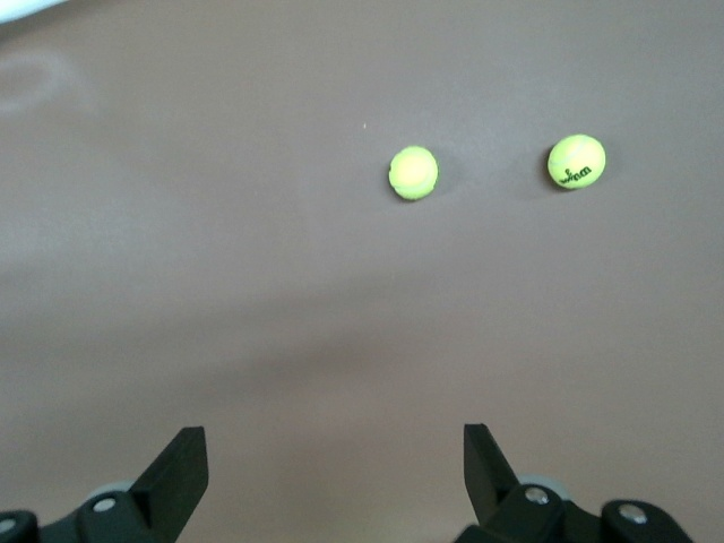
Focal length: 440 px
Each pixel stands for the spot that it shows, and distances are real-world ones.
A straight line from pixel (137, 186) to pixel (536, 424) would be 69.7 cm long.
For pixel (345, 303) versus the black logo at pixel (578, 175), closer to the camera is the black logo at pixel (578, 175).
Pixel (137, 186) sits 64.6 cm from the camera.
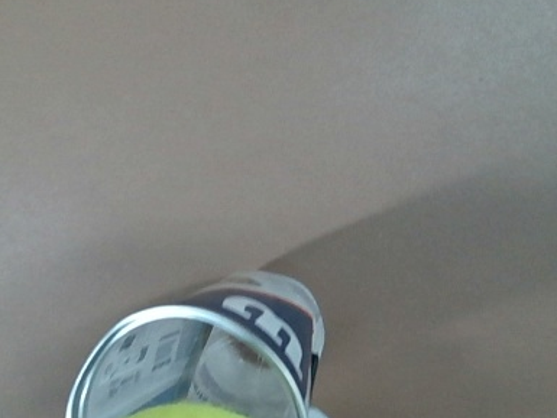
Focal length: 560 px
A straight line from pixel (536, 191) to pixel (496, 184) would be 2.3 cm long.
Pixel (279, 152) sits 35.2 cm from the camera.
